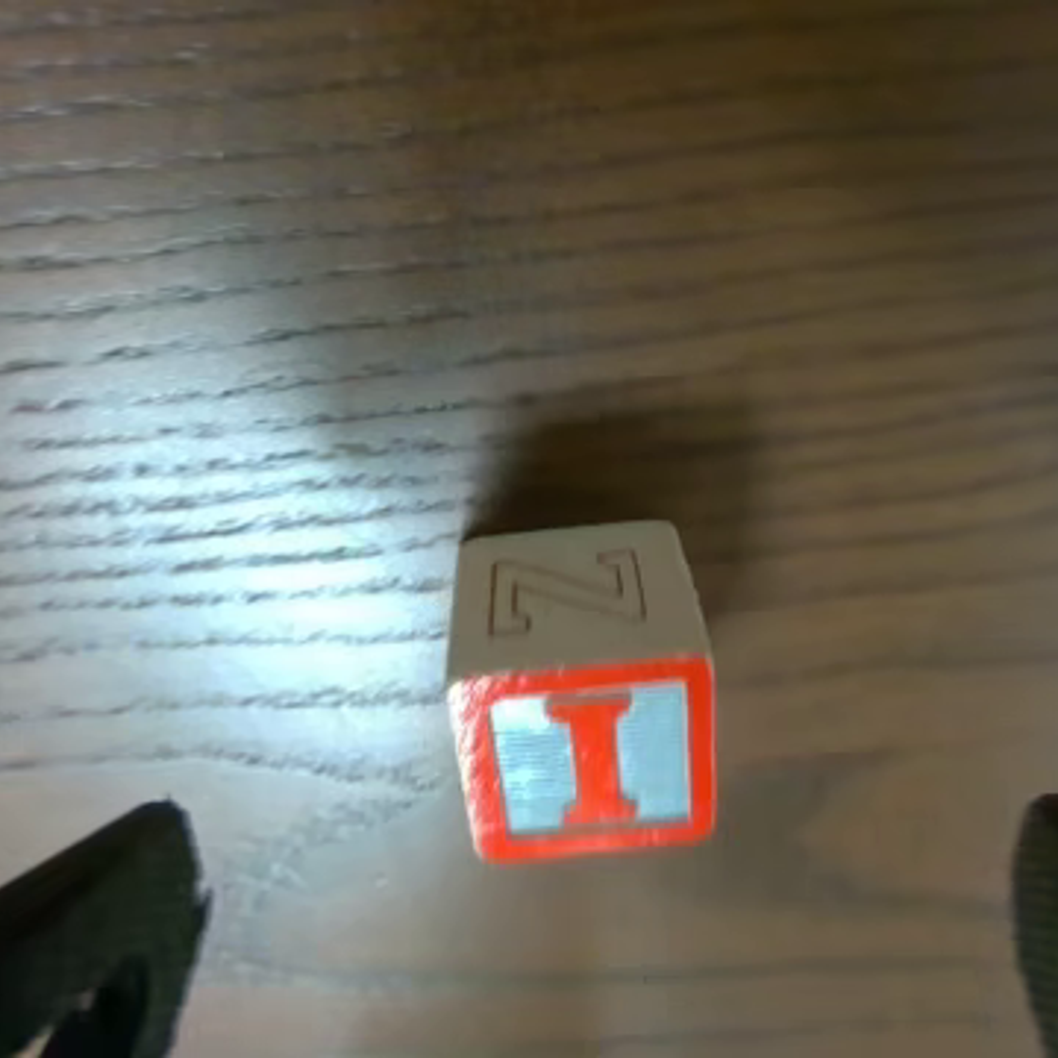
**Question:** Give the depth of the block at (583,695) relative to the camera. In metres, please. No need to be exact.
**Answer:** 0.11

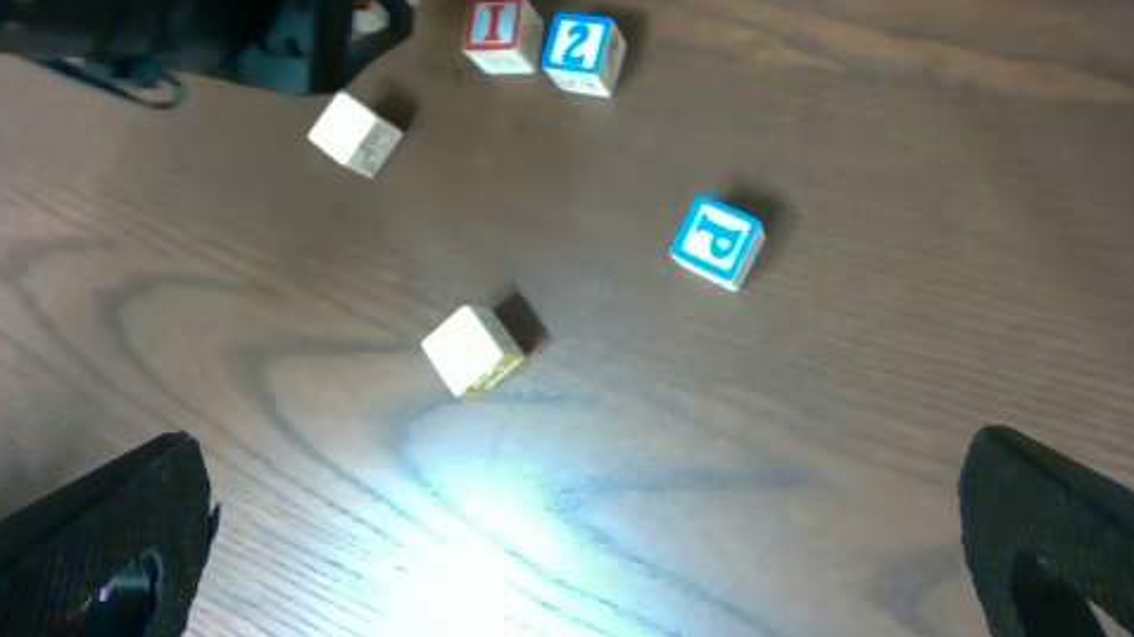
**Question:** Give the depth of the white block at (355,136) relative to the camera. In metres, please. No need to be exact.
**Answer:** 0.39

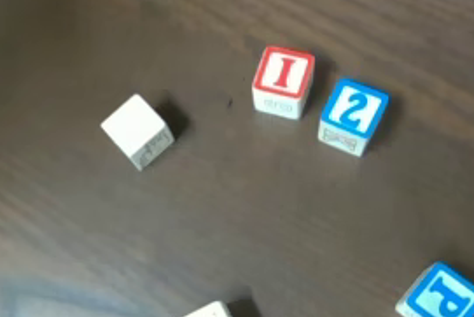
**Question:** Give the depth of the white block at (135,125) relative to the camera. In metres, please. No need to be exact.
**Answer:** 0.35

